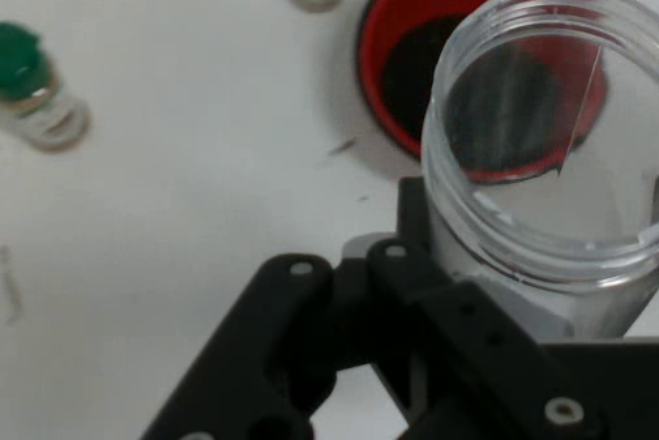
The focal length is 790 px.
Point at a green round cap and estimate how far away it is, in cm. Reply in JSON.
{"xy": [24, 67], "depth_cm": 39.5}
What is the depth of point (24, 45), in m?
0.398
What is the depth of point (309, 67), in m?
0.519
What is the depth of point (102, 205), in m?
0.474
